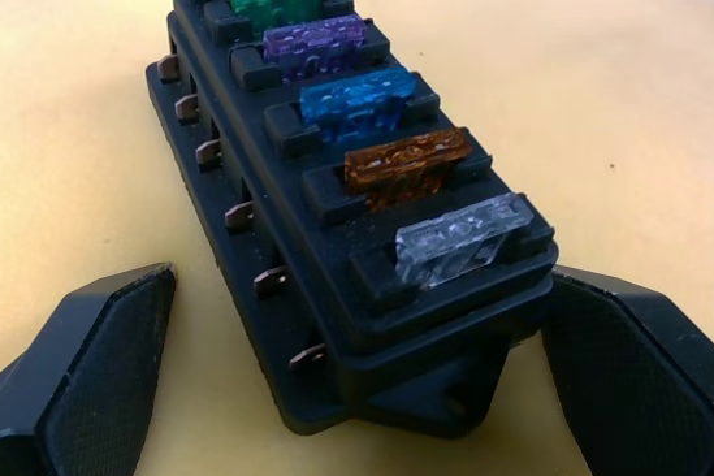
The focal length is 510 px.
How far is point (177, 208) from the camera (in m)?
0.116
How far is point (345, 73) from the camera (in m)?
0.104
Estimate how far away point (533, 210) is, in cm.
8.0
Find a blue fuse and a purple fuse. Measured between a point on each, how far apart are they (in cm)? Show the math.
Blue fuse: at (360, 105), depth ≈ 8.9 cm
Purple fuse: at (306, 50), depth ≈ 9.9 cm
Offset across the image ≈ 1.7 cm
Depth offset = 9.9 - 8.9 = 1.0 cm
Straight-line distance = √(offset across the image² + depth offset²) = √(1.7² + 1.0²) = 2.0 cm
